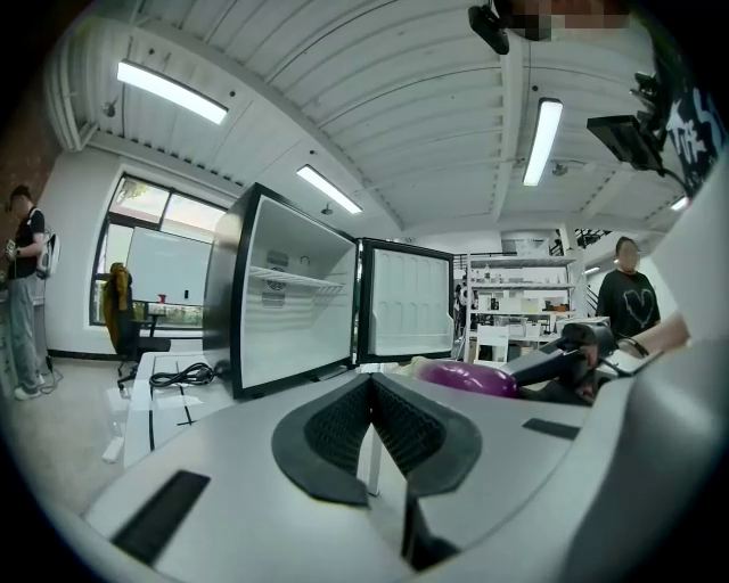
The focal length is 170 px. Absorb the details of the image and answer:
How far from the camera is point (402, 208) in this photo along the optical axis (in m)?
3.277

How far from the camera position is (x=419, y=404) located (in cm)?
6.8

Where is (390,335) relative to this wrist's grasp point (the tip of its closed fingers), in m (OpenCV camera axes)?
(0.081, 0.116, 0.522)

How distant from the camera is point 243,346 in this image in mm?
303

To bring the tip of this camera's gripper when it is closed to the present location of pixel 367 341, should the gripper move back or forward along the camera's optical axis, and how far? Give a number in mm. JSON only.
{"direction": "forward", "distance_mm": 499}

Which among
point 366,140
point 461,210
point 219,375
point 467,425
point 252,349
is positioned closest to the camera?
point 467,425

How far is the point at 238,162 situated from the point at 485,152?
3461 mm

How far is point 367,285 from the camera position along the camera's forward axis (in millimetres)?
620

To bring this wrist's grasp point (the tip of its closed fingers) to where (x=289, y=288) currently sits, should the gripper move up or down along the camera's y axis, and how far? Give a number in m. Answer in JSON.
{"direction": "up", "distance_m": 0.061}

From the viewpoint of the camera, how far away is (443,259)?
2.388 ft

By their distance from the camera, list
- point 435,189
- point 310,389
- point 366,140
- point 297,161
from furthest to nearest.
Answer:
point 435,189 → point 297,161 → point 366,140 → point 310,389

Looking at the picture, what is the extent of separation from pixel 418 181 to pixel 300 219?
2703 millimetres

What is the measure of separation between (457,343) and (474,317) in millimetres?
741

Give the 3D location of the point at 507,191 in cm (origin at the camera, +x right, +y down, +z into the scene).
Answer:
(237.6, -167.0, 217.7)

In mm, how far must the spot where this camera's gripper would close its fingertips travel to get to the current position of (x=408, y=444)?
50

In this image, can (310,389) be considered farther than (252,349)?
No

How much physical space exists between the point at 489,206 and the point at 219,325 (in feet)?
13.111

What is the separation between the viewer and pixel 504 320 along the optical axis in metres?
2.279

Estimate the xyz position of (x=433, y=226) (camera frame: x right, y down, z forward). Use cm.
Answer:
(147.3, -142.5, 351.2)

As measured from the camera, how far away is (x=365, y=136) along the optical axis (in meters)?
1.648

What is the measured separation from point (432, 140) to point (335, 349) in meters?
2.422

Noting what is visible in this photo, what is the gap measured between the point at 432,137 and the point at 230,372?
2.579 m

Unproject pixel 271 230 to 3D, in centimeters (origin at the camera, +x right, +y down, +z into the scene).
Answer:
(-28.9, -18.4, 47.1)

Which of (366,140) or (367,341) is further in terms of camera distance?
(366,140)

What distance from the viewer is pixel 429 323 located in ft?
2.248

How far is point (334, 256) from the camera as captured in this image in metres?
0.687
